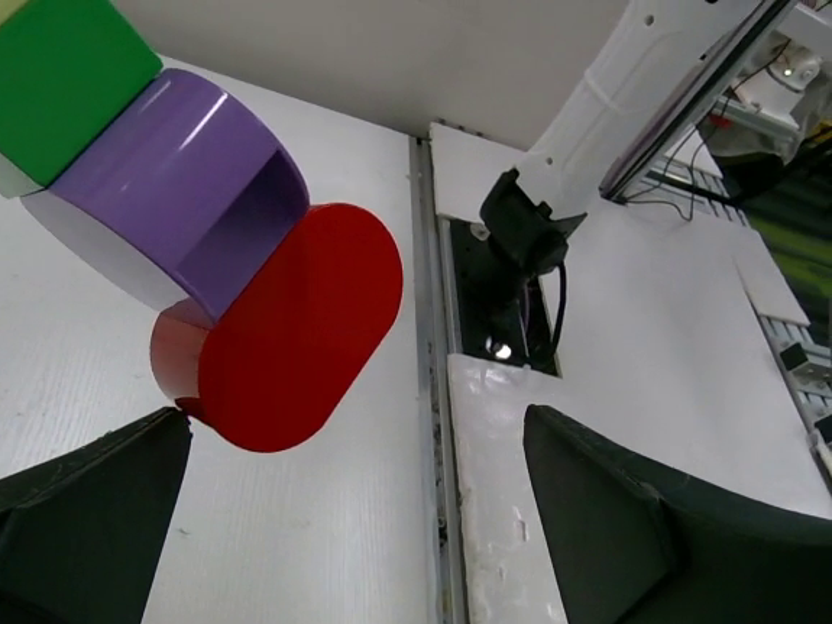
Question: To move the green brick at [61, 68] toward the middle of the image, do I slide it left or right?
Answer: Right.

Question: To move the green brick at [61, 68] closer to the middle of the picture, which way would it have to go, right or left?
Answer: Right.

